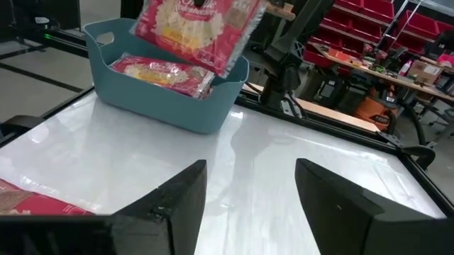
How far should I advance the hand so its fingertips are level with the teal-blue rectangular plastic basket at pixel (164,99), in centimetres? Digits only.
26.2
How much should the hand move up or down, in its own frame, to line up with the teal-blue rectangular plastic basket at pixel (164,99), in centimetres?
2.9 down
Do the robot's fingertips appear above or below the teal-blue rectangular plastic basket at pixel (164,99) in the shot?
below
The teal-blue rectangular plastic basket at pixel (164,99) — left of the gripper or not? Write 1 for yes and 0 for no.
1
